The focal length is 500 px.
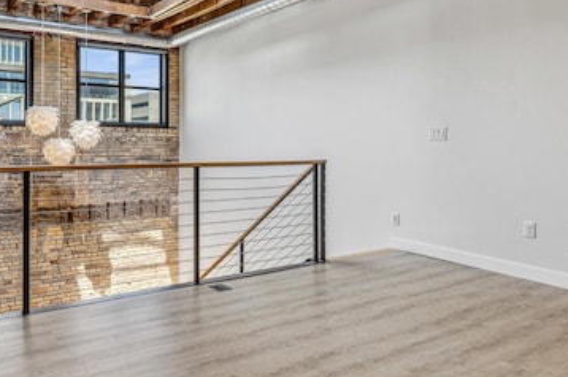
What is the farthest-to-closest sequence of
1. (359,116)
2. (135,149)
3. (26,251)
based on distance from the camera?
(135,149), (359,116), (26,251)

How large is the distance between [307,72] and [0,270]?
509 centimetres

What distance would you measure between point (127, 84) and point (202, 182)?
220 centimetres

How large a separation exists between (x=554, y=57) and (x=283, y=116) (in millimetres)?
3290

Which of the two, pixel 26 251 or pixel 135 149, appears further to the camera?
pixel 135 149

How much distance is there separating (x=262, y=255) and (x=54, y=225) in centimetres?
324

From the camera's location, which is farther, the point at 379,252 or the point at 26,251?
the point at 379,252

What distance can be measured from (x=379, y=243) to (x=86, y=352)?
3427 mm

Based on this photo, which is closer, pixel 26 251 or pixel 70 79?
pixel 26 251

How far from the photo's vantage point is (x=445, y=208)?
481 cm

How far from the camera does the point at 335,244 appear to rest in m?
5.91

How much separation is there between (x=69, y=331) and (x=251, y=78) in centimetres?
489

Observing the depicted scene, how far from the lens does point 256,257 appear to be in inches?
268

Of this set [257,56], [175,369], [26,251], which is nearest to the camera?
[175,369]

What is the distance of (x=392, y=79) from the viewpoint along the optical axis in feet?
16.8

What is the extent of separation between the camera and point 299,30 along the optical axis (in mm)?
6210

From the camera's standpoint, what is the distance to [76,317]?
3.14 metres

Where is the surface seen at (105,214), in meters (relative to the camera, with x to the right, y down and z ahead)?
(-2.87, 0.41, 7.74)

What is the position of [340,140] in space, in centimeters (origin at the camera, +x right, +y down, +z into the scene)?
(62, -57, 577)

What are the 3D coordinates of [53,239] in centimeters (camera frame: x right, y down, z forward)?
(-351, 78, 726)

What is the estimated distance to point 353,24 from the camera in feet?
18.0

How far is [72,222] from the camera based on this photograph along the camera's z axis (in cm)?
742

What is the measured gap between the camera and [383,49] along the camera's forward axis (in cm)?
519
